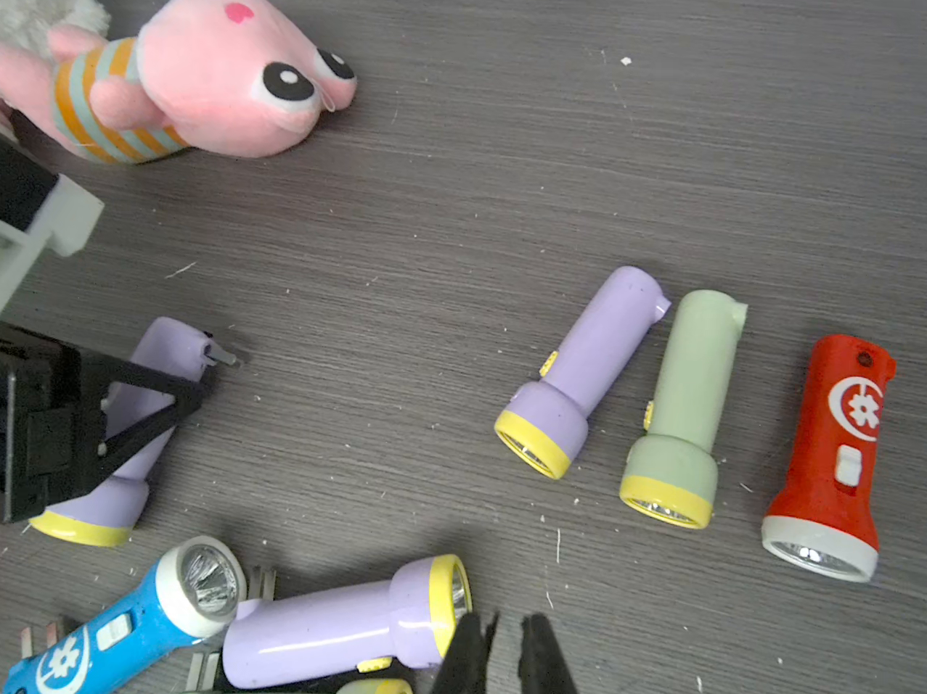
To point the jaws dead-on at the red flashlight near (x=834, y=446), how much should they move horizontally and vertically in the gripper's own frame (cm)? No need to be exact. 16cm to the right; 5cm down
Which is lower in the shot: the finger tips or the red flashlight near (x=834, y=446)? the finger tips
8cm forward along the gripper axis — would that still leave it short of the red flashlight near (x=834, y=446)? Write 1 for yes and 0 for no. 1
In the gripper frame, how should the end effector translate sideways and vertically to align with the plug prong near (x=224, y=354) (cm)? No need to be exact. 19cm to the left; 5cm down
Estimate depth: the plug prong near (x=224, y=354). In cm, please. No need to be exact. about 32cm
